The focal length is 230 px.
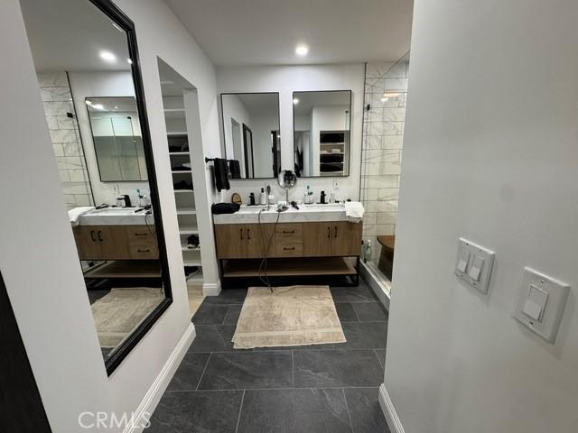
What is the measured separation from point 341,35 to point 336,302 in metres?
2.56

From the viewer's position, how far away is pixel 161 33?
5.00ft

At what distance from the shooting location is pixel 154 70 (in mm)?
1443

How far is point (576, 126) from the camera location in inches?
15.8

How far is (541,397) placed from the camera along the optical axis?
1.56 feet

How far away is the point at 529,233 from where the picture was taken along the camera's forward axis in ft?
1.62

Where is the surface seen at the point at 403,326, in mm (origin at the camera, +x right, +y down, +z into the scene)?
(544, 522, 1092)

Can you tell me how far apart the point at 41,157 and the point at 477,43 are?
128 centimetres

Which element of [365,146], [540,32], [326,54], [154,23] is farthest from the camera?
[365,146]

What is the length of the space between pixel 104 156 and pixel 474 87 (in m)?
1.60

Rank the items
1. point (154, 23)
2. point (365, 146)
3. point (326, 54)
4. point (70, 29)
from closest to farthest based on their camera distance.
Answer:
point (70, 29) < point (154, 23) < point (326, 54) < point (365, 146)

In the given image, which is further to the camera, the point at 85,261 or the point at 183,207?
the point at 183,207

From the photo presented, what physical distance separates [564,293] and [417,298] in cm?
58

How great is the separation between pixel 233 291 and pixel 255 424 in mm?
1478

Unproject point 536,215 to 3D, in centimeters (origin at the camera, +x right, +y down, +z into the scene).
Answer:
(51, 0, 48)

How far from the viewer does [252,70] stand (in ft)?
8.81

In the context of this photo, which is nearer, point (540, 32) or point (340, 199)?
point (540, 32)

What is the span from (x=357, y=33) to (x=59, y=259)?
8.47ft

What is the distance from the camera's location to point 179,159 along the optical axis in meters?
2.68

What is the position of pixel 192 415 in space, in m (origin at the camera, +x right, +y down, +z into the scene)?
(-0.56, 1.16, 1.34)

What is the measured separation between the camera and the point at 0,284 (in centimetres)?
56

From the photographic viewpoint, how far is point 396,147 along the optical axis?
2607mm

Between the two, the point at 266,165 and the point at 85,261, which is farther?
the point at 266,165
